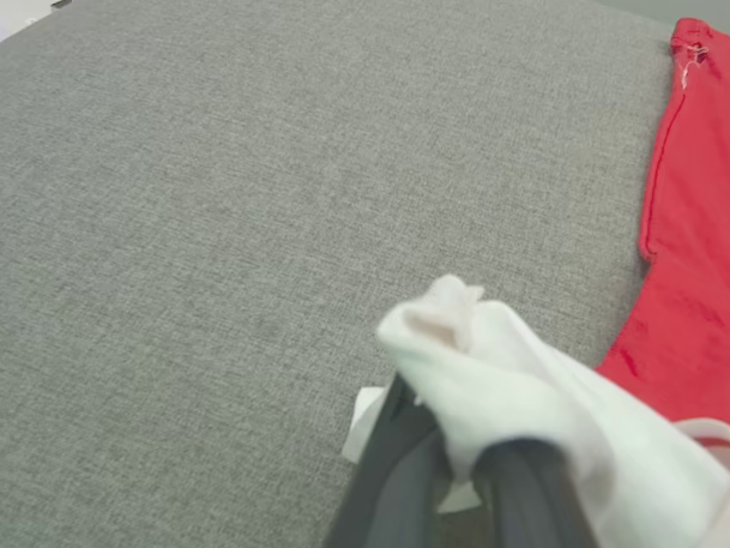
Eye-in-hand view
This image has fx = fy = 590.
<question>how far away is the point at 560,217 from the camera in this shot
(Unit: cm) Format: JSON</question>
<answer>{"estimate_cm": 21.7}</answer>
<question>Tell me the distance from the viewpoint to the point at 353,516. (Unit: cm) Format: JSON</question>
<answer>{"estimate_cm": 6.5}</answer>
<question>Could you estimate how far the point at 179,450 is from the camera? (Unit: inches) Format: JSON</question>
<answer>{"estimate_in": 6.4}</answer>
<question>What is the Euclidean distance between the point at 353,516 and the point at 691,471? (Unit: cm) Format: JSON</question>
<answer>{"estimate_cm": 6.3}</answer>
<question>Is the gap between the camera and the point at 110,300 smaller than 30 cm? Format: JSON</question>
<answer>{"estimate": true}</answer>
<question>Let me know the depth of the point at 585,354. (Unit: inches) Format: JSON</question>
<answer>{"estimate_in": 7.1}</answer>
